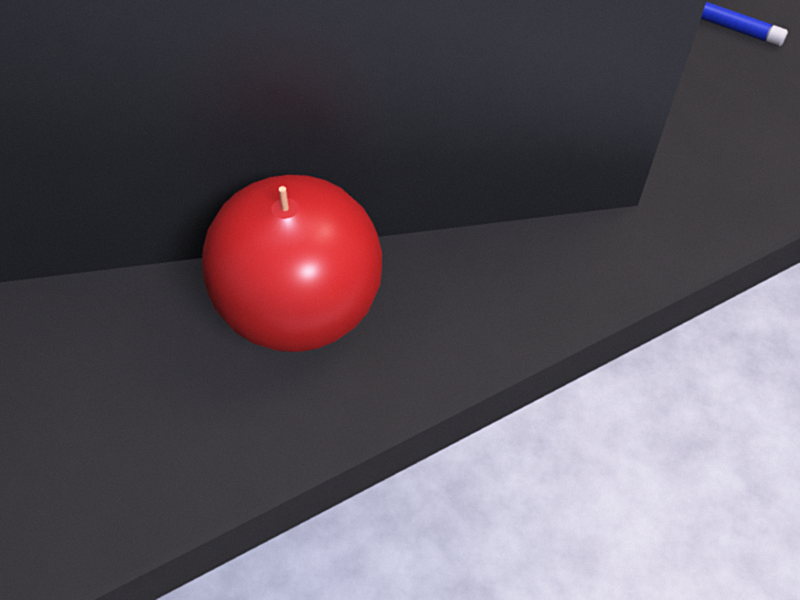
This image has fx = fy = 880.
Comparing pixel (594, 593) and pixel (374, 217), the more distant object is pixel (594, 593).
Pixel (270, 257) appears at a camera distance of 31.0 cm.
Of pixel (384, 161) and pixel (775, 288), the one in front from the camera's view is pixel (384, 161).
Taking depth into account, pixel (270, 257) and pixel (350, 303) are 3.5 cm apart.
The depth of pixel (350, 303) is 32.4 cm.
